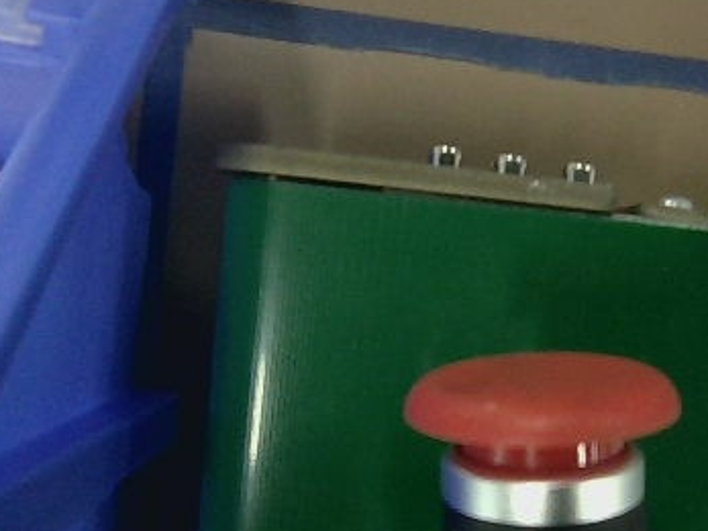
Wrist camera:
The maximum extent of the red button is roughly 0.041 meters.
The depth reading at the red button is 0.137 meters.
